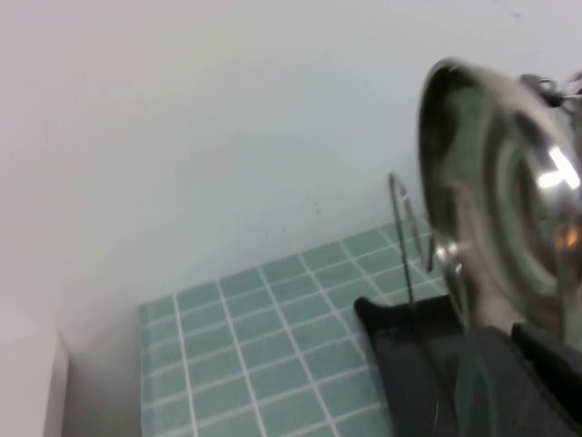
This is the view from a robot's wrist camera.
The vector from the rack near (409, 337) to the lid near (510, 192) has a length of 17.5cm.
The vector from point (116, 381) to point (304, 89) has a length of 40.3cm.
The vector from point (383, 404) to point (225, 46) has a length of 35.2cm.
